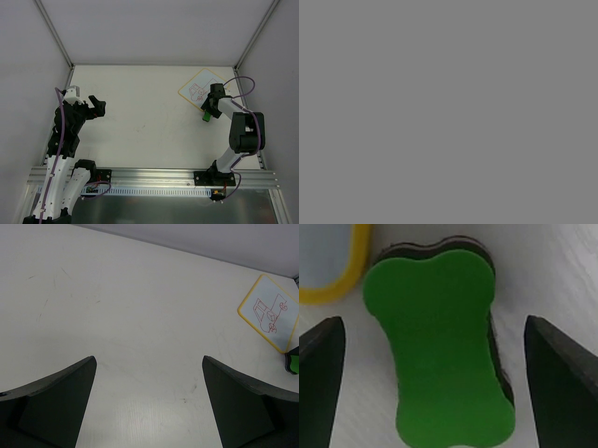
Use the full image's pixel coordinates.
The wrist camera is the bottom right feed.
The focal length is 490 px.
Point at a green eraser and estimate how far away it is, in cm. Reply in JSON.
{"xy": [438, 347], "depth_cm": 16.4}
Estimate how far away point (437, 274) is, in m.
0.155
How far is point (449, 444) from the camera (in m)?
0.177
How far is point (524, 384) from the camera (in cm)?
18.1
